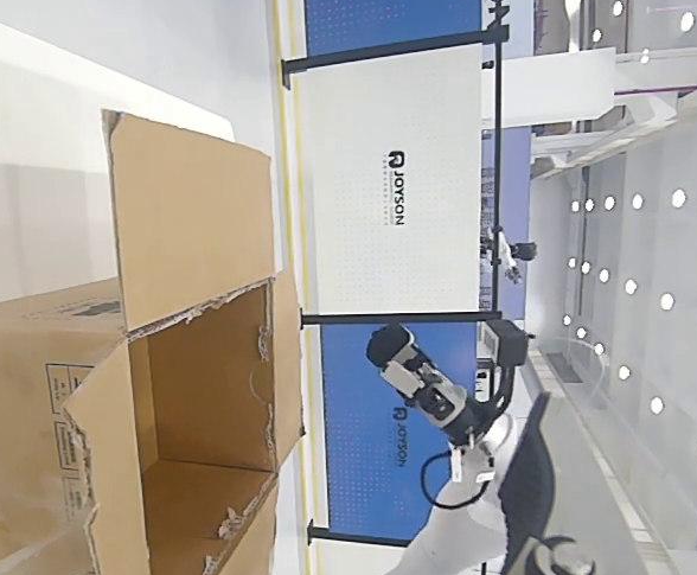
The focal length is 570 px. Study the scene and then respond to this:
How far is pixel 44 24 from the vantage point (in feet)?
4.582

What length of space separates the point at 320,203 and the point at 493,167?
3.156ft

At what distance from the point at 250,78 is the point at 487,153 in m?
1.360

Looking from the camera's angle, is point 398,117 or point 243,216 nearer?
point 243,216

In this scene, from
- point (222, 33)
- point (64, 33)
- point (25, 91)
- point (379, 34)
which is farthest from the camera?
point (379, 34)

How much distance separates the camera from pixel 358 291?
3.443m

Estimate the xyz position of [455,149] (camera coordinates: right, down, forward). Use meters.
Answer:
(0.556, -0.715, 3.246)

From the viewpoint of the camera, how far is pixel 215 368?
62.3 centimetres

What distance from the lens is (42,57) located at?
0.475m

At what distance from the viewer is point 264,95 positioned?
3.076 meters

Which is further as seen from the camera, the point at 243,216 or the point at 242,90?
the point at 242,90

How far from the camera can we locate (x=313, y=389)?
360.4 cm

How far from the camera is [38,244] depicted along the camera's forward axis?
0.459m

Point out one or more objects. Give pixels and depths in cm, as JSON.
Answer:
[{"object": "box", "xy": [11, 408], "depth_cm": 32.2}]

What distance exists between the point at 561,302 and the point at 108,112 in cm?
772.9

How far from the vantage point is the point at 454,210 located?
10.751ft

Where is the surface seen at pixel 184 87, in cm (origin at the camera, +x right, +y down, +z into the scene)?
(-61.0, -74.5, 216.7)

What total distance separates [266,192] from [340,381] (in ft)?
10.081
